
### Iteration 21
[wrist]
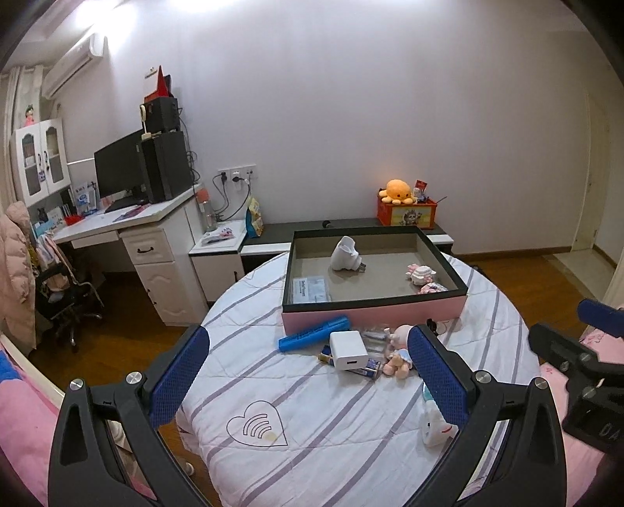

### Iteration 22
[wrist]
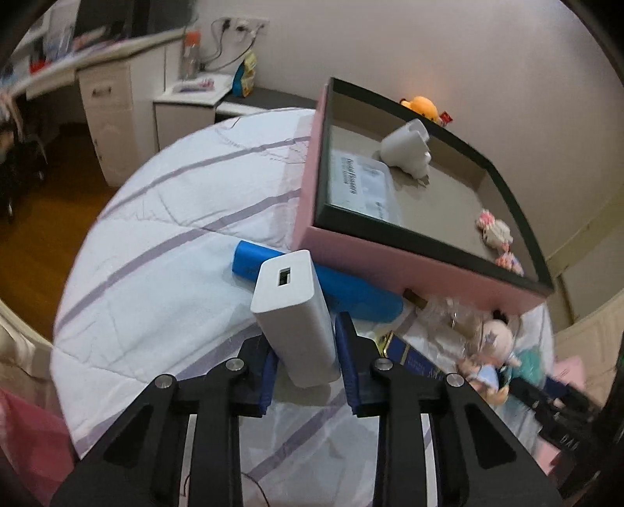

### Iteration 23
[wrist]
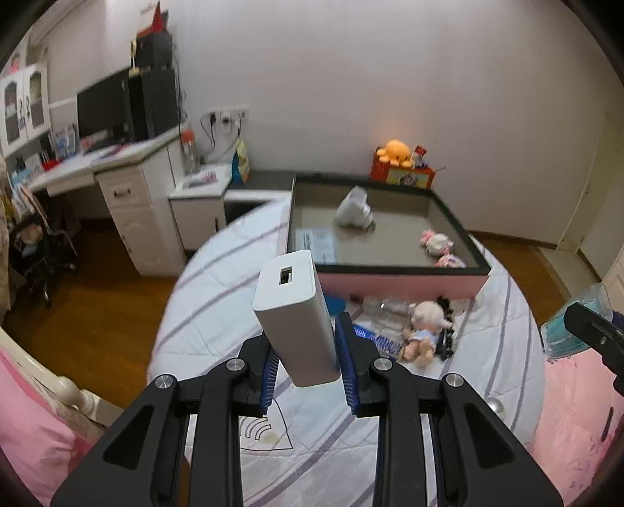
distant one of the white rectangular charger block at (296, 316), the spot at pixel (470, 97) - the spot at pixel (470, 97)
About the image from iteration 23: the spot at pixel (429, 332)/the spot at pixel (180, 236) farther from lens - the spot at pixel (180, 236)
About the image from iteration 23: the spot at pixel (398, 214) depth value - 447 mm
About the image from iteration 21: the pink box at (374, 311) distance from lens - 318 mm
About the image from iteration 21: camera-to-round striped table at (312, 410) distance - 234 mm
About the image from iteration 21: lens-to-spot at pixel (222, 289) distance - 1347 mm
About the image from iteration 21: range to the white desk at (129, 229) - 967 mm
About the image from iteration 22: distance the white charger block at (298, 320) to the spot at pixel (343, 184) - 100 mm
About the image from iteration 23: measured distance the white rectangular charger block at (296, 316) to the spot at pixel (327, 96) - 1346 mm
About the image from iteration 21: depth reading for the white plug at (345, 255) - 438 mm
